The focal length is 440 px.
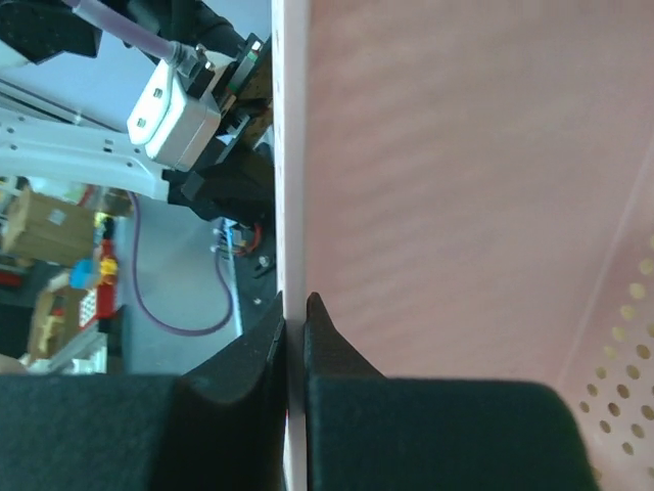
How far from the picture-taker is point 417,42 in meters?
0.18

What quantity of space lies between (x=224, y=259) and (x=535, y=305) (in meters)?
0.47

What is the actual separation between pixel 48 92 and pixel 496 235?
2.579 ft

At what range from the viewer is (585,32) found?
19.4 cm

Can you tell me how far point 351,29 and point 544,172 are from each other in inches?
4.80

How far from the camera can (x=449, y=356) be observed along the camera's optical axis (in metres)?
0.26

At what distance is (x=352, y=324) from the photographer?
0.736 ft

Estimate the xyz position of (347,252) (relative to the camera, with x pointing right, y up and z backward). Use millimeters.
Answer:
(10, -3, -207)

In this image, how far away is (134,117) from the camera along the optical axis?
0.24 m

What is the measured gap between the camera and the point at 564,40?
19.3 cm

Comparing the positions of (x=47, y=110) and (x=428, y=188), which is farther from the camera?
(x=47, y=110)

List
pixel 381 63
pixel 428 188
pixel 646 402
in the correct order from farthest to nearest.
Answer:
pixel 646 402
pixel 428 188
pixel 381 63

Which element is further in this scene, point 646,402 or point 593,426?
point 593,426

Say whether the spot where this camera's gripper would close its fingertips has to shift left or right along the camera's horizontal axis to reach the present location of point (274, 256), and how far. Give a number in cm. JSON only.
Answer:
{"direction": "left", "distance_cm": 5.8}

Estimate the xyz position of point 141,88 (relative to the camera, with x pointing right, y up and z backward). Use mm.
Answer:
(-325, 275, -758)

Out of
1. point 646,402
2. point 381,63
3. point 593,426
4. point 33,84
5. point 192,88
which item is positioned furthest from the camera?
point 33,84

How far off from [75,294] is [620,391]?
101.7 cm

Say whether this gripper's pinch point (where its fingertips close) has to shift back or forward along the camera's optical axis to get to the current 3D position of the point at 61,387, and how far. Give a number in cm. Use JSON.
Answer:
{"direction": "back", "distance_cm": 11.6}

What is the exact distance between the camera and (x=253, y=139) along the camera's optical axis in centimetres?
35.5

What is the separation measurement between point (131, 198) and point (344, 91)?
33.87 inches

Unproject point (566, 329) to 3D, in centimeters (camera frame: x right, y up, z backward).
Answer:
(14.9, -5.2, -27.5)

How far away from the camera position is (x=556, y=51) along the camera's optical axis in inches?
7.66

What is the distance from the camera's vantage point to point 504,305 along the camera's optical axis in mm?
251

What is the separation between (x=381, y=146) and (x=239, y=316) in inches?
17.11

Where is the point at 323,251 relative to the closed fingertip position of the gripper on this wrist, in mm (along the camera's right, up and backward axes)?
(7, 16, -53)

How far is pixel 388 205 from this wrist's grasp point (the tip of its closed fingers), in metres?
0.07

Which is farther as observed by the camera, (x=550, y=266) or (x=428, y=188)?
(x=550, y=266)
